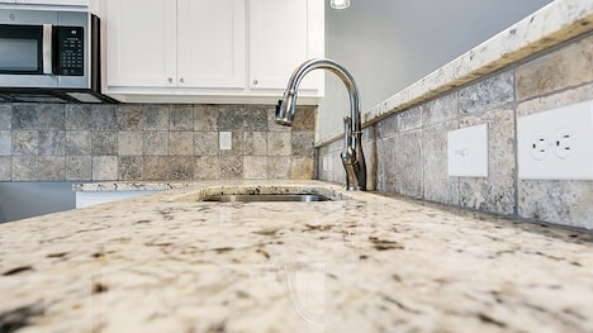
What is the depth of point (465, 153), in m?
0.631
